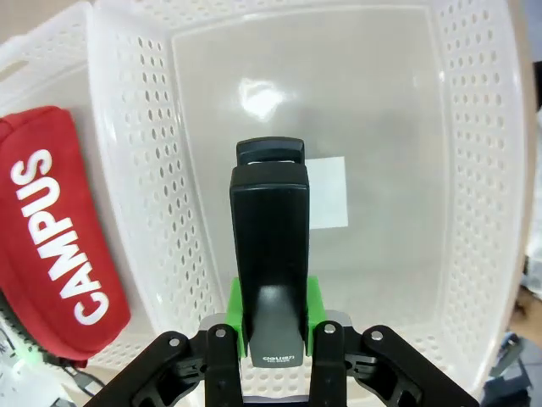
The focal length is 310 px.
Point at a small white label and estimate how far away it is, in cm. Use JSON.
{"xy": [326, 171], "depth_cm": 20.6}
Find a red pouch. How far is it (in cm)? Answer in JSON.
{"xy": [61, 286], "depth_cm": 19.8}
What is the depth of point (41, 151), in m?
0.176
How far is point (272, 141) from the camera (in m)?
0.132
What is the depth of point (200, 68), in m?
0.193
